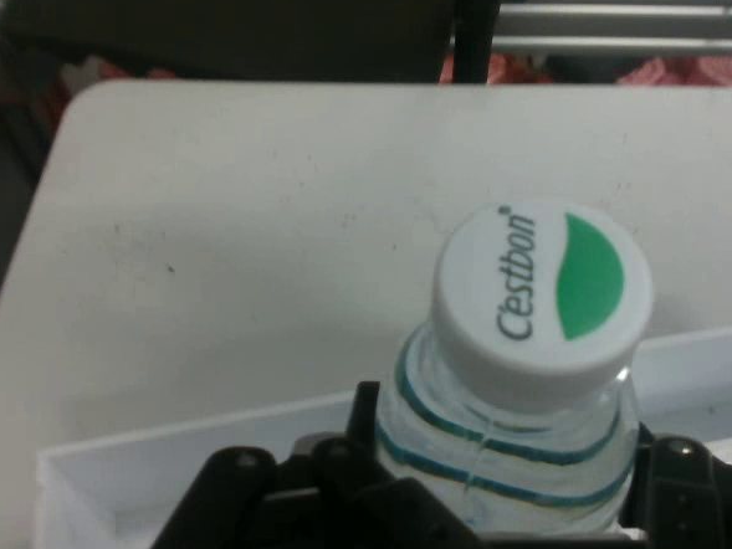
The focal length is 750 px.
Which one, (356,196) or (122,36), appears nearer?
(356,196)

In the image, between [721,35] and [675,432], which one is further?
[721,35]

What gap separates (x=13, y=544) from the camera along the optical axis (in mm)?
346

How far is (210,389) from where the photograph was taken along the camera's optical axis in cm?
38.2

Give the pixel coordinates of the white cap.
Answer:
[541,290]

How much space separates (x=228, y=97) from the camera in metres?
0.495

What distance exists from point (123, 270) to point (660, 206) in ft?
1.001

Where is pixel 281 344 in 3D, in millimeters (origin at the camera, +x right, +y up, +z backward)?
(-44, -37, -394)

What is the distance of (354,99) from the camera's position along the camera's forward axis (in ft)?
1.601

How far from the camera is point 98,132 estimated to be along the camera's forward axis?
1.592 feet

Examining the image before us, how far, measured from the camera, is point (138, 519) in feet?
1.110

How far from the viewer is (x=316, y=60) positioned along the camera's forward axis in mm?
506

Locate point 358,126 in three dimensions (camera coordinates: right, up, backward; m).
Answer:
(-0.005, 0.094, -0.476)

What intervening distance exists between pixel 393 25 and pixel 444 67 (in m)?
0.046

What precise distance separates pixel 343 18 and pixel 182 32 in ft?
0.364

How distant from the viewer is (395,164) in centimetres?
45.7

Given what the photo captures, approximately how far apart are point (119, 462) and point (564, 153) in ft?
0.998

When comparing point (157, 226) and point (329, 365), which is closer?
point (329, 365)
